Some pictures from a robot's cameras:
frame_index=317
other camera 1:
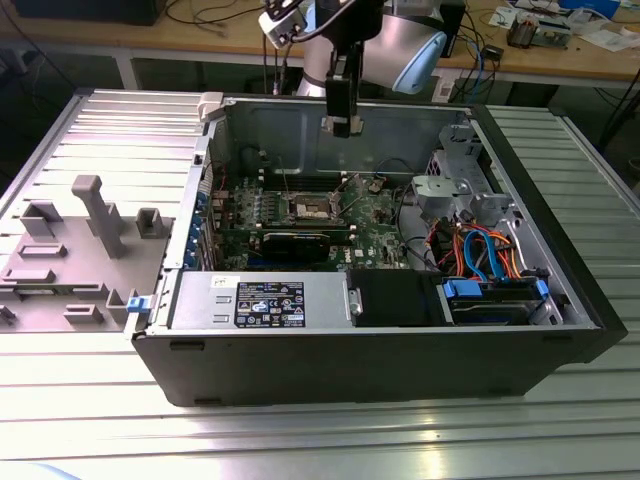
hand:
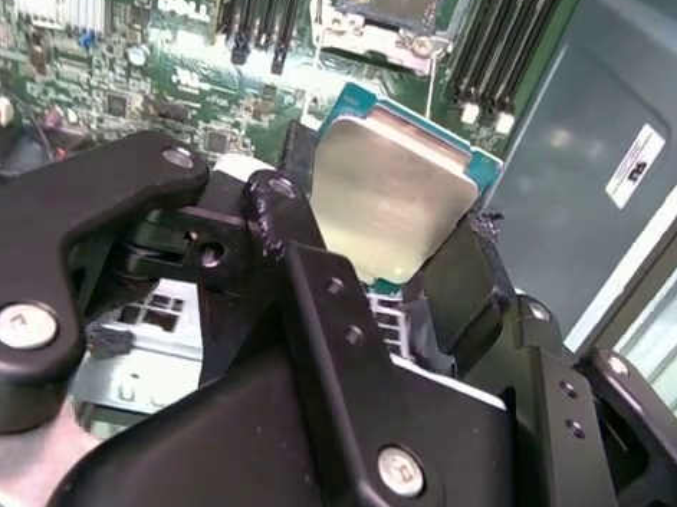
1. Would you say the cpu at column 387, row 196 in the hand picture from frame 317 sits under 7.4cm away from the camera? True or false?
False
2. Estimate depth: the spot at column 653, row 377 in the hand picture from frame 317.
Maybe 48.1cm.
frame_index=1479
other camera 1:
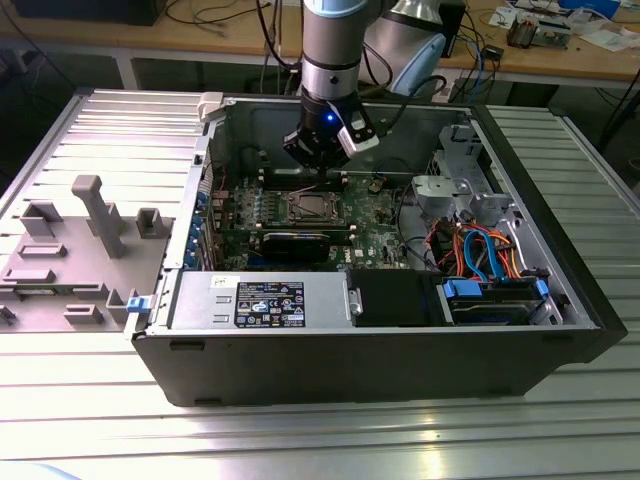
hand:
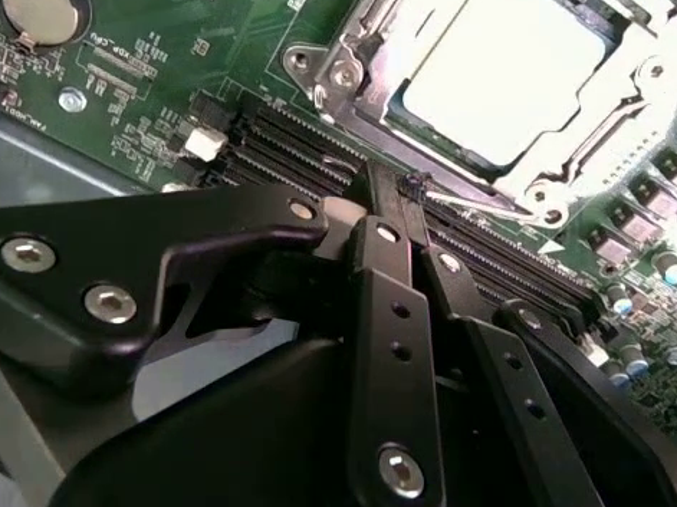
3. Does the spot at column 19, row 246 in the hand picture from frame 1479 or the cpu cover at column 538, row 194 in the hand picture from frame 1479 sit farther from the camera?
The cpu cover at column 538, row 194 in the hand picture from frame 1479 is the more distant one.
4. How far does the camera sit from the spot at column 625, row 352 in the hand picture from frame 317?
That's 46.5cm.
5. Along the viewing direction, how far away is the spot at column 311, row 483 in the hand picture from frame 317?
Depth: 6.5cm.
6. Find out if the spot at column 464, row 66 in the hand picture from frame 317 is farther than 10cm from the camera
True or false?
True
